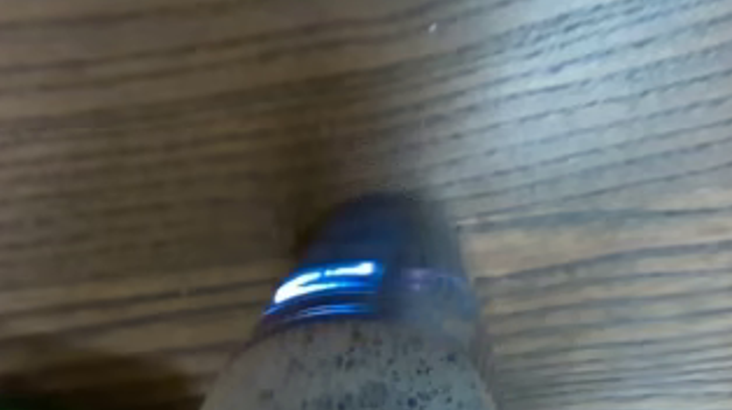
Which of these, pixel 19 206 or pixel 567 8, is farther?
pixel 19 206

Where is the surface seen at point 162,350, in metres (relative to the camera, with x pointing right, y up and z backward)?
(-0.049, -0.036, -0.194)

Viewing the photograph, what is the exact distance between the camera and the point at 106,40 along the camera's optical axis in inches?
7.18

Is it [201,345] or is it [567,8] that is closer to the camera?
[567,8]

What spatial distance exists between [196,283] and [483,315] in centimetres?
6.9

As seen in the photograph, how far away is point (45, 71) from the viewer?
0.185 m

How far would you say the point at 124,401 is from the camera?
0.198 m

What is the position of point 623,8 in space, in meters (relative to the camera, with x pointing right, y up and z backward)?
(0.059, 0.045, -0.168)

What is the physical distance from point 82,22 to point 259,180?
0.051m

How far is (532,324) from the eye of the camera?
183mm

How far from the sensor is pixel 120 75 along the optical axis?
18.3 centimetres

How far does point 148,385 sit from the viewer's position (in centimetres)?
19.6

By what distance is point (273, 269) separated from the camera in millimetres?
188

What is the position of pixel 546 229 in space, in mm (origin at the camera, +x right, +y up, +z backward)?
(44, -6, -179)

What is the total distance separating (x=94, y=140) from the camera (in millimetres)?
187

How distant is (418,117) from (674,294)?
0.252ft

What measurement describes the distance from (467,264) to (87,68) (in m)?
0.097

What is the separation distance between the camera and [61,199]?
0.623 ft
